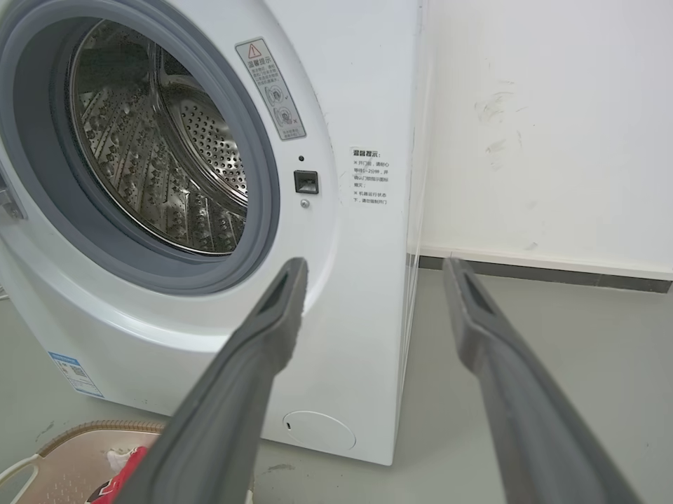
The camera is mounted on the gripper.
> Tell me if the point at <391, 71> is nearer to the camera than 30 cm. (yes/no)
Yes
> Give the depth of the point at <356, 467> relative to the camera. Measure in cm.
Looks like 56.2 cm.
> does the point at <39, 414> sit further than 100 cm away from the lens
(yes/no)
No
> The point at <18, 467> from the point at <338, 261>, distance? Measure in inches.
18.4 in or so.
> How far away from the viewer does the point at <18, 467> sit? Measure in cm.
Roughly 42.6 cm from the viewpoint.
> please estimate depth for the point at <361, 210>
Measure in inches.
Roughly 12.1 in.
